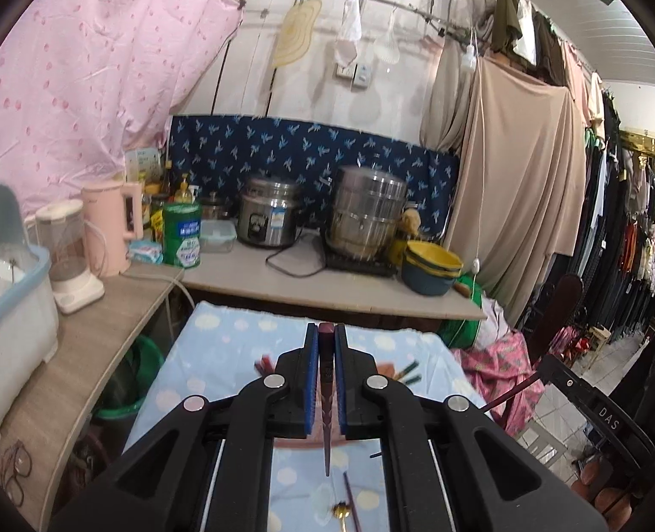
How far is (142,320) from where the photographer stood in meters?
0.446

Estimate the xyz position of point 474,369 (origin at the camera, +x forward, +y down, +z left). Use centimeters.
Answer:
(89.3, 42.6, -60.0)

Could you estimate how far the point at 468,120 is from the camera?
995 millimetres

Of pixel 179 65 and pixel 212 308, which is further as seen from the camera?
pixel 179 65

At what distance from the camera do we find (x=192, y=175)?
1.119 meters

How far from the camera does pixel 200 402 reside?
2.49 inches

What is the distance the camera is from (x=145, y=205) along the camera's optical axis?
80.5 cm

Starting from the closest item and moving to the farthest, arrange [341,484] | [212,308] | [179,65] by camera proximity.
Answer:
1. [341,484]
2. [212,308]
3. [179,65]

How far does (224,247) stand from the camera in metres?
0.873

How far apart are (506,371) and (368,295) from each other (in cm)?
69.5

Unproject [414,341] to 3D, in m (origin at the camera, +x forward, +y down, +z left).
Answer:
(0.691, 0.213, -0.246)

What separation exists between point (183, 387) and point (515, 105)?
1.678 m

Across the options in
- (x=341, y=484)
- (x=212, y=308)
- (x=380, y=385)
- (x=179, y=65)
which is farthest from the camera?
(x=179, y=65)

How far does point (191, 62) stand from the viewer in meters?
0.787

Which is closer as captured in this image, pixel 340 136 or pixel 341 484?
pixel 341 484

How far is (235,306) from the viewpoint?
732mm

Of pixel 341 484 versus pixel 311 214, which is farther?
pixel 311 214

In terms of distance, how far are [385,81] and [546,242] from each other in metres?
1.194

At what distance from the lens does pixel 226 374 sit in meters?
0.442

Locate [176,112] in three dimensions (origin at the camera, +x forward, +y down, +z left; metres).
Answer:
(0.965, -0.749, 0.742)

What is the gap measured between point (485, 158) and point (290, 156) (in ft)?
3.043

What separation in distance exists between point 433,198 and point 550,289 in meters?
0.811

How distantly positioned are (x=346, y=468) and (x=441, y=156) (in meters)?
1.312
